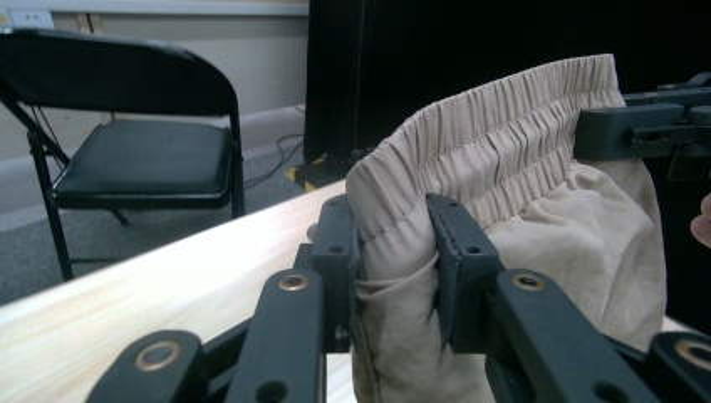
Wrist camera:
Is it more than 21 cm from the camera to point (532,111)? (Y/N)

N

